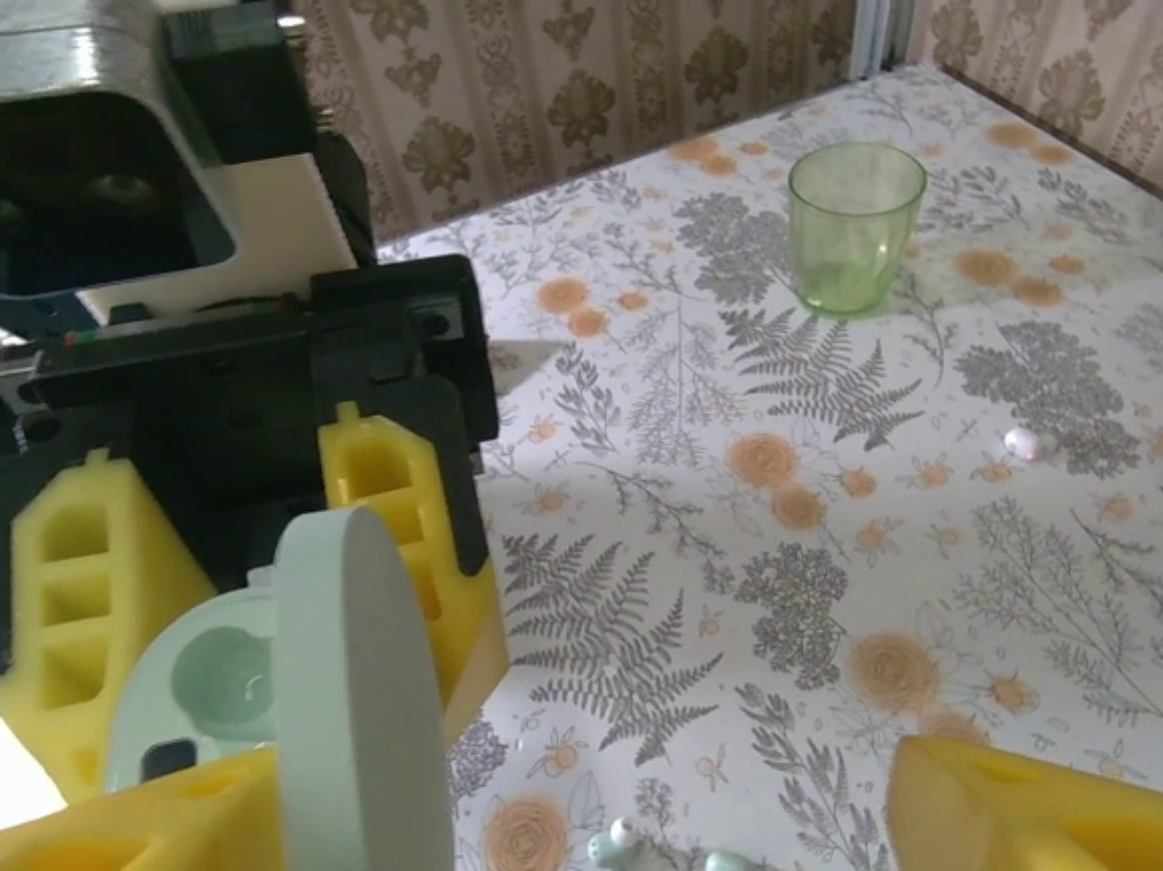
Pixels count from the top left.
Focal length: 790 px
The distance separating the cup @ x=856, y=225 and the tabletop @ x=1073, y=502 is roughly 201 mm.
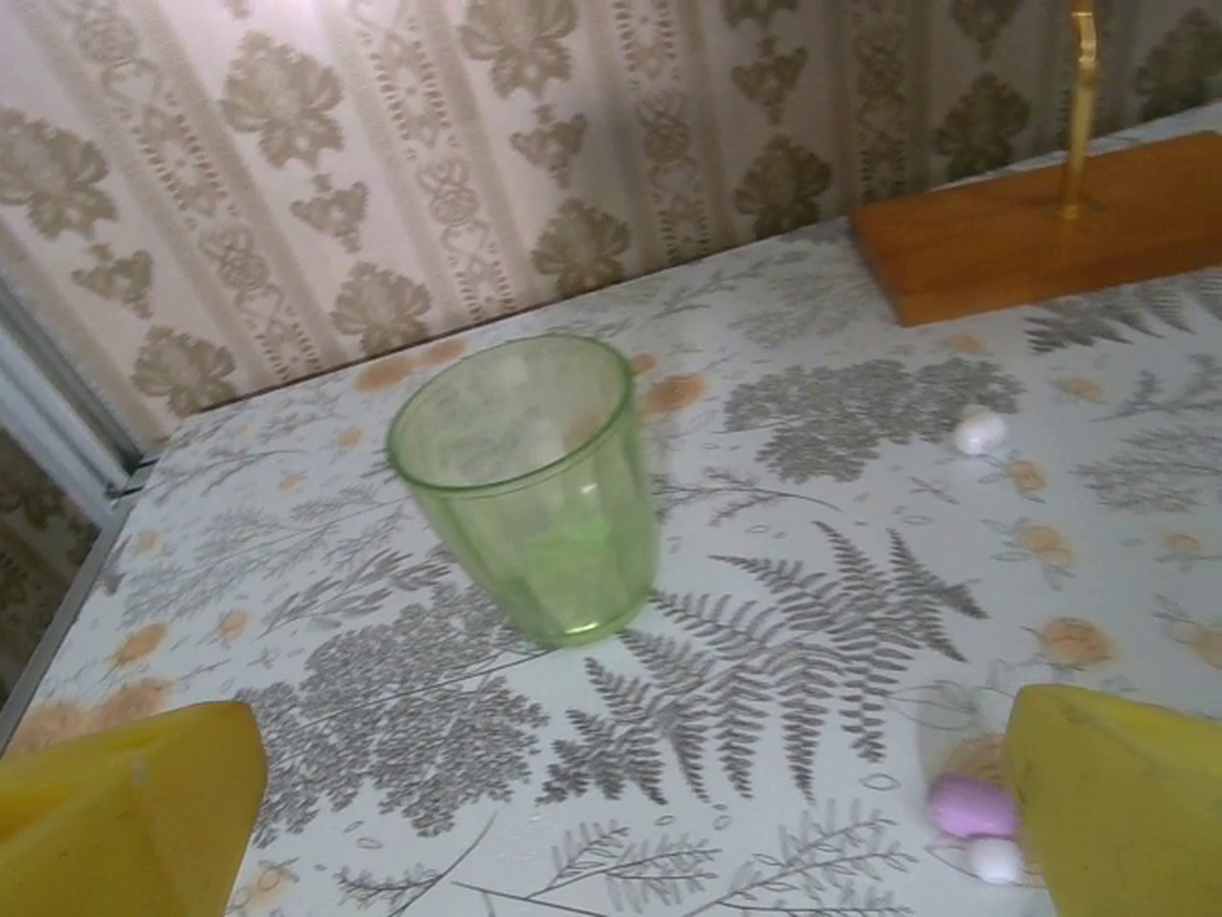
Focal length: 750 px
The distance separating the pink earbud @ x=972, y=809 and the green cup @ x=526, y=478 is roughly 146 mm.
